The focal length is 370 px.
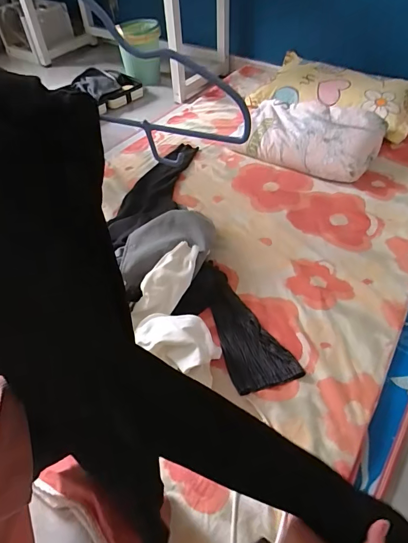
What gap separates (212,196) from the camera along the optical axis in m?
1.485

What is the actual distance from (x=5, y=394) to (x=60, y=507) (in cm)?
41.0

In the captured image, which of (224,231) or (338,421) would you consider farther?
(224,231)

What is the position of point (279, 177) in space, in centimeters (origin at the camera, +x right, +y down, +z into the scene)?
(31.9, -39.5, 155.0)

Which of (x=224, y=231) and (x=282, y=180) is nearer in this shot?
(x=224, y=231)

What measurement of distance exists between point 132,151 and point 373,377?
144.4 cm

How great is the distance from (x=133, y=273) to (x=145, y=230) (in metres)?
0.177

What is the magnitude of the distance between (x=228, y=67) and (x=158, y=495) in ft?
8.408

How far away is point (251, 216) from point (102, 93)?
134.9cm

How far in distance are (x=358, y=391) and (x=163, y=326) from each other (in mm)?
510

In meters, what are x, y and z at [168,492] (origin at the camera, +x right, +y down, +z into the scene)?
(-0.076, 0.475, 0.789)

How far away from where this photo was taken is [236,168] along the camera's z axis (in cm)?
160.9

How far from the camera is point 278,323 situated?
1.064 m

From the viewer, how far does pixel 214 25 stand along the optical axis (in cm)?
234.0

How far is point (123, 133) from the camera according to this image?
182.6 cm

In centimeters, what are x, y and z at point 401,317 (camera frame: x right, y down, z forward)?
(57.9, 13.5, 107.9)

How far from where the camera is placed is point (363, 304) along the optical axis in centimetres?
109.5

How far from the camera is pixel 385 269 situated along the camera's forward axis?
3.917 ft

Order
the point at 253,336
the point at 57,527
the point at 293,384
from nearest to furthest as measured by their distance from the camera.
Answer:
the point at 57,527 < the point at 293,384 < the point at 253,336

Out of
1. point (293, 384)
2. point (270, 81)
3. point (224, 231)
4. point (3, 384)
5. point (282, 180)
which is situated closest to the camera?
point (3, 384)

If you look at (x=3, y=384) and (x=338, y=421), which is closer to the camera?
(x=3, y=384)

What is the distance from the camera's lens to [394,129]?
1.687 metres

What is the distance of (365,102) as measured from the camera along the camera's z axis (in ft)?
5.738
